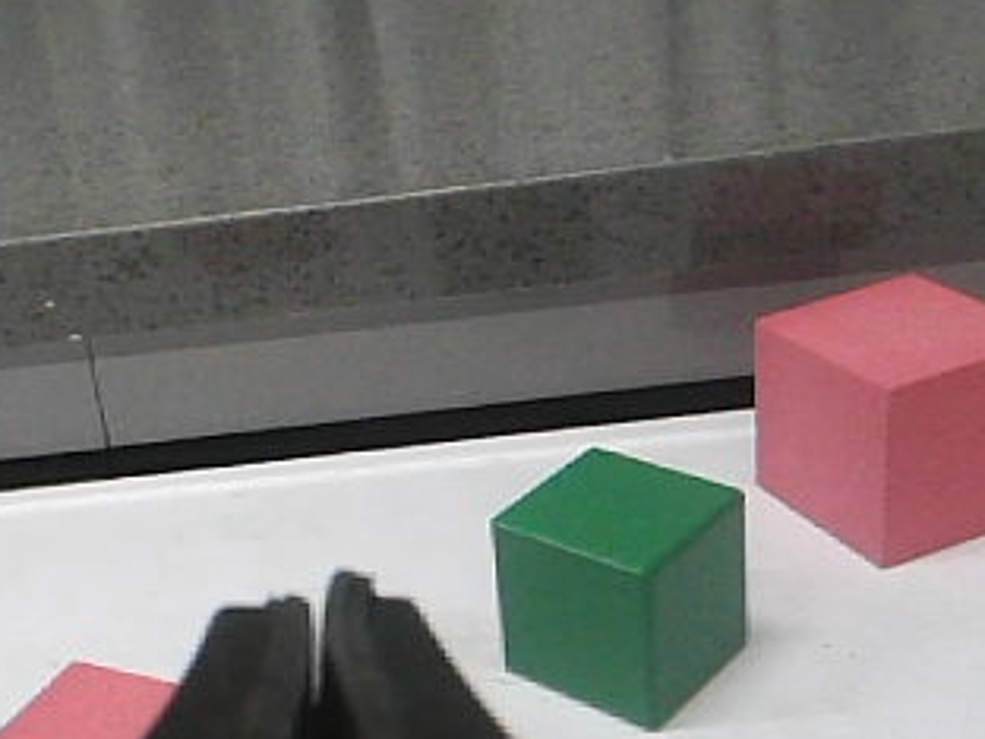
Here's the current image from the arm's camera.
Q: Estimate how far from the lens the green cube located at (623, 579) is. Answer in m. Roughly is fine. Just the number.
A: 0.39
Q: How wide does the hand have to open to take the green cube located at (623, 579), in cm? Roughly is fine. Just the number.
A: 7
